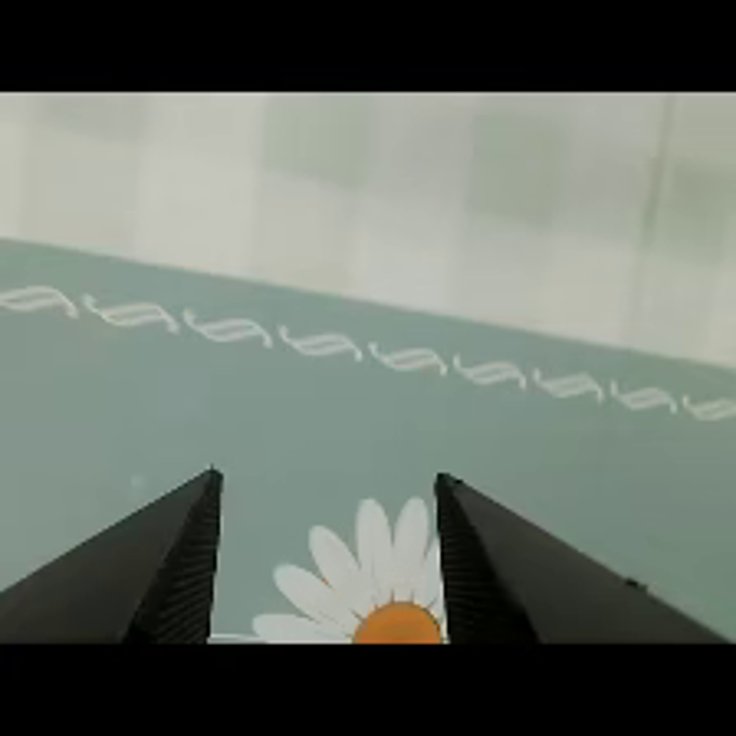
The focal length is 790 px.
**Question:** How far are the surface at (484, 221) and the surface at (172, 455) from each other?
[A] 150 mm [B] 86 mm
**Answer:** A

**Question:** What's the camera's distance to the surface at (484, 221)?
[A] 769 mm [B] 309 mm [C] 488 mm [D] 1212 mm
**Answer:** B

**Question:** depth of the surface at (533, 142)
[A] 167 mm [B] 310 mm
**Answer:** B

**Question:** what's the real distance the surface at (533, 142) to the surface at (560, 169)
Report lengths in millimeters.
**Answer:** 15 mm

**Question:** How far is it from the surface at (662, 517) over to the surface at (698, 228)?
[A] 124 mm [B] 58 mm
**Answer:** A

